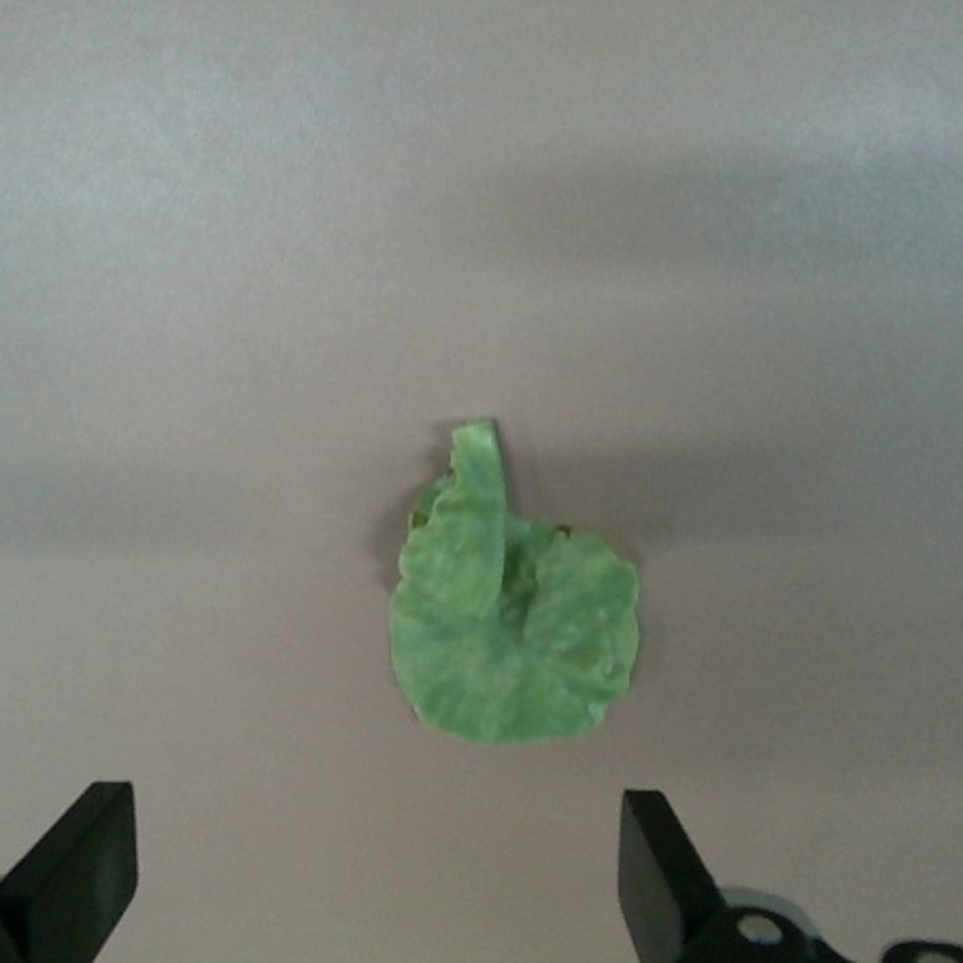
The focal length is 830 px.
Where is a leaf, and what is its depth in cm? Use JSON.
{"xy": [513, 606], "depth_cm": 34.4}
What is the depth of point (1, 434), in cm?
32.0
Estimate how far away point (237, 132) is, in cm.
28.0
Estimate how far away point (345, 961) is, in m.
0.424
